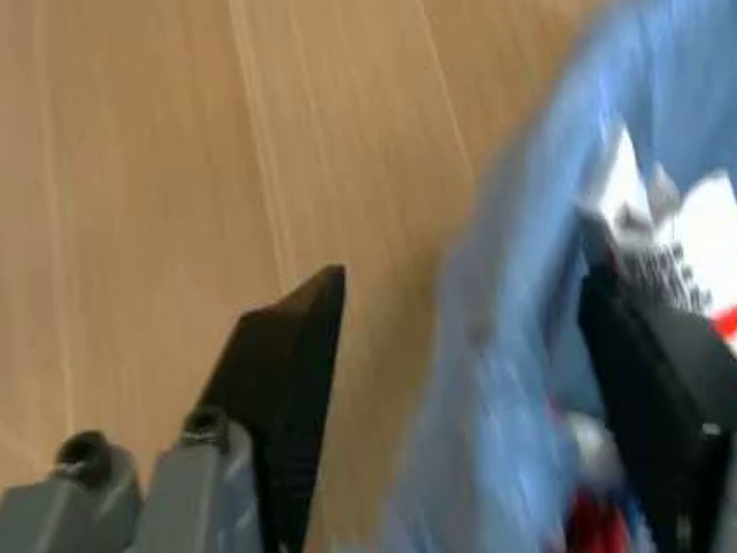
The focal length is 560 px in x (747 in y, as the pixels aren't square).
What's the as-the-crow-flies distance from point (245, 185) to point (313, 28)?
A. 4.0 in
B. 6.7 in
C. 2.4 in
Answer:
A.
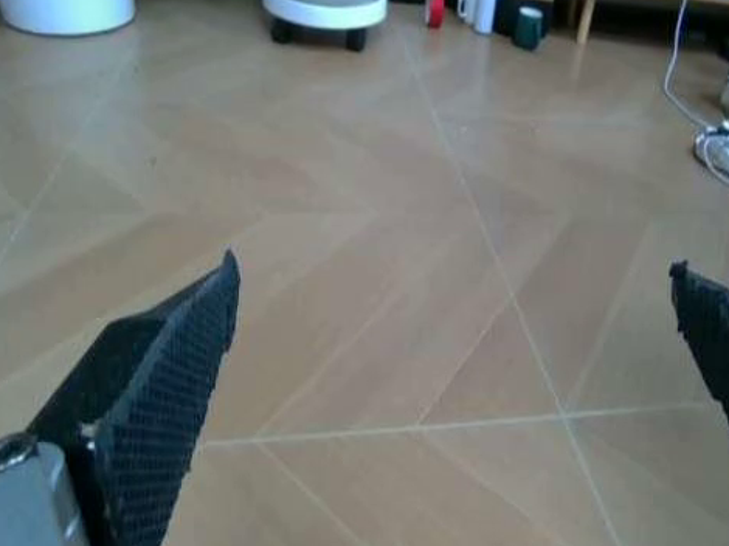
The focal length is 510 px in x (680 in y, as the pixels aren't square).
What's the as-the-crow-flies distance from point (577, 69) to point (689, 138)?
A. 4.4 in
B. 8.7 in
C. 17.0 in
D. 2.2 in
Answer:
C.
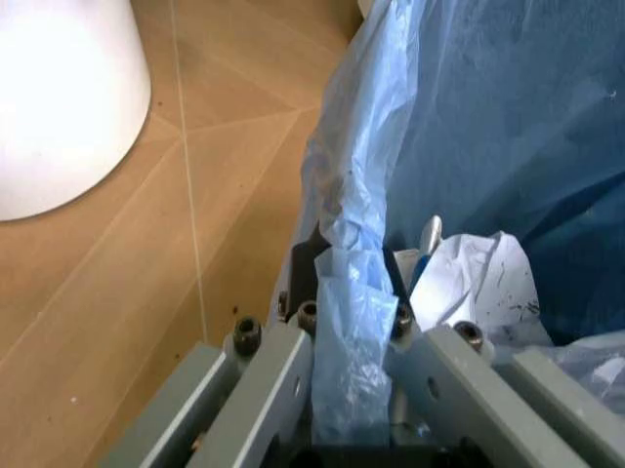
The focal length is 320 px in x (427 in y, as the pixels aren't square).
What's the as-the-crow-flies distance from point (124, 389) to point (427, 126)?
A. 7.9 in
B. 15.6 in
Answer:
B.
